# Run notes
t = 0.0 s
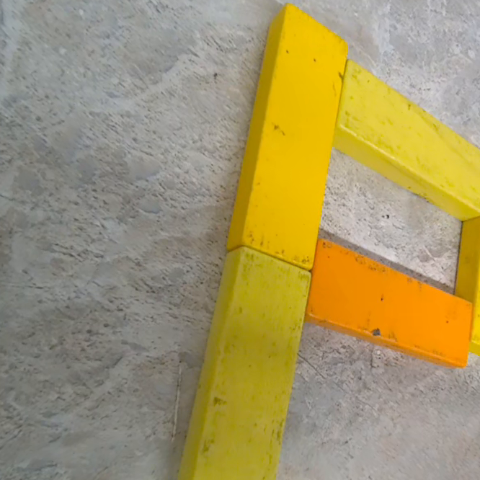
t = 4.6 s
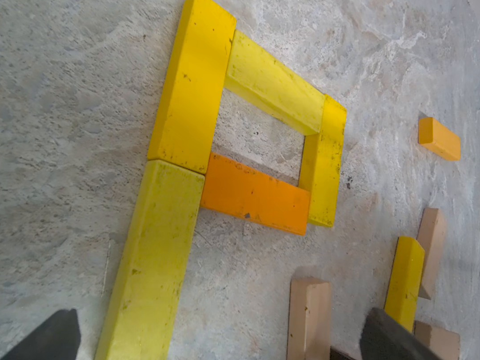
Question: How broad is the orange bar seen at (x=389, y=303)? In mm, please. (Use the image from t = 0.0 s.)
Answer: 29 mm.

